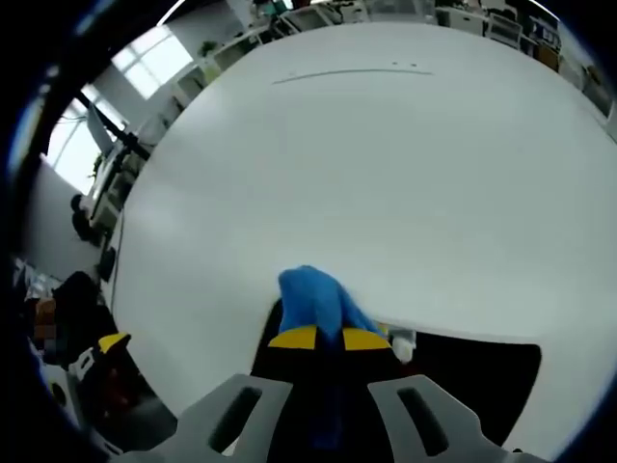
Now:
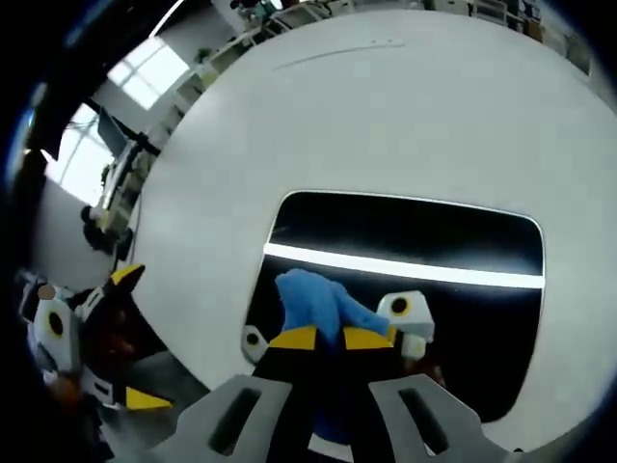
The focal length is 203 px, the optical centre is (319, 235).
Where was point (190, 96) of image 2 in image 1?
[190, 90]
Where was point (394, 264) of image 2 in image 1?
hidden
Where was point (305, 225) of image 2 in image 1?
hidden
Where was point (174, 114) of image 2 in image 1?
[172, 106]
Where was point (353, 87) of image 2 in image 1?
[370, 132]
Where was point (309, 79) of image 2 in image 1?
[314, 107]
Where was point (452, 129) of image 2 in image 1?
[487, 227]
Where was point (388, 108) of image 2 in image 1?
[415, 180]
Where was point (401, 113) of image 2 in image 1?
[431, 192]
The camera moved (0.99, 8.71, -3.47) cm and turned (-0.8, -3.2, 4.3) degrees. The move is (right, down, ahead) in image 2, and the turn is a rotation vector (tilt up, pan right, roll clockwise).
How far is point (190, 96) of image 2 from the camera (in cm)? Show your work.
In image 1: (190, 90)
Lens distortion: too large to triangulate
Depth ≈ 286.5 cm
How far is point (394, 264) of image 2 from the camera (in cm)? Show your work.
In image 1: hidden, so can't triangulate
Depth ≈ 13.2 cm
